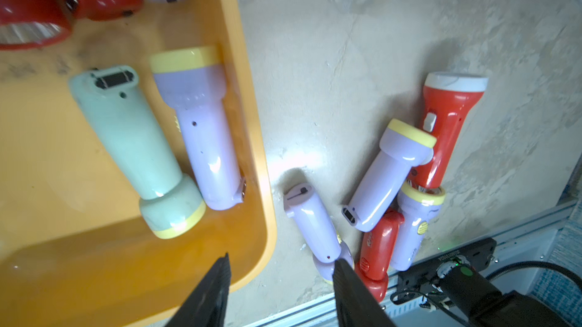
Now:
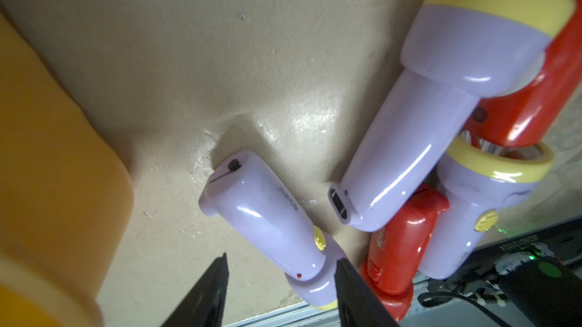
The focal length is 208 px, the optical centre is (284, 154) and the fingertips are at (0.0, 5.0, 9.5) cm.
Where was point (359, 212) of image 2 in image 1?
[361, 219]
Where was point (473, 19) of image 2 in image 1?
[404, 138]
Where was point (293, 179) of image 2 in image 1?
[324, 202]
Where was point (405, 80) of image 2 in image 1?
[381, 155]
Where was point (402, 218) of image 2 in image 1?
[381, 226]
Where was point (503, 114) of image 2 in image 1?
[423, 172]
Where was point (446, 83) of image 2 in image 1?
[396, 159]
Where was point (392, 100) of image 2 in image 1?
[375, 163]
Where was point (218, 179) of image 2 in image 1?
[293, 197]
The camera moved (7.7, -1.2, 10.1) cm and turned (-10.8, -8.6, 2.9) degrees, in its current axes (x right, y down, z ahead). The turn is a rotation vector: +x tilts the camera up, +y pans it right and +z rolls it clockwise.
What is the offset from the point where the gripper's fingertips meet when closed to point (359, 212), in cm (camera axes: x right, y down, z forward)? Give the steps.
In image 1: (361, 219)
Lens distortion: small
Corrected for the turn = (361, 219) rotated by (10.8, 8.6, -2.9) degrees = (397, 176)
Disparity in x = 397 − 359 = 38 px
Pixels from centre = 397 − 284 = 113 px
Depth = (focal length × move right − pixels from centre × move ahead) ÷ disparity = (208 × 7.7 − 113 × 10.1) ÷ 38 = (1601.6 − 1141.3) ÷ 38 = 460.3 ÷ 38 = 12.1 cm
Right of the camera ≈ 4.4 cm
Down from the camera ≈ 3.2 cm
Offset = (right, down, depth) − fingertips = (4.4, 3.2, 12.1) − (0.0, 5.0, 9.5) = (4.4, -1.8, 2.6) cm
If I closed now, would that point be between the fingertips? no
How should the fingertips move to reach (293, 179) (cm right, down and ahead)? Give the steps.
In image 1: (324, 202)
Lens distortion: small
Corrected for the turn = (324, 202) rotated by (10.8, 8.6, -2.9) degrees = (358, 160)
Disparity in x = 358 − 293 = 65 px
Pixels from centre = 358 − 284 = 74 px
Depth = (focal length × move right − pixels from centre × move ahead) ÷ disparity = (208 × 7.7 − 74 × 10.1) ÷ 65 = (1601.6 − 747.4) ÷ 65 = 854.2 ÷ 65 = 13.1 cm
Right of the camera = (x − centre x) × depth ÷ focal length = (293 − 284) × 13.1 ÷ 208 = 0.6 cm
Down from the camera = (y − centre y) × depth ÷ focal length = (179 − 154) × 13.1 ÷ 208 = 1.6 cm
Offset = (right, down, depth) − fingertips = (0.6, 1.6, 13.1) − (0.0, 5.0, 9.5) = (0.6, -3.4, 3.6) cm
If I closed now, would that point be between the fingertips? no
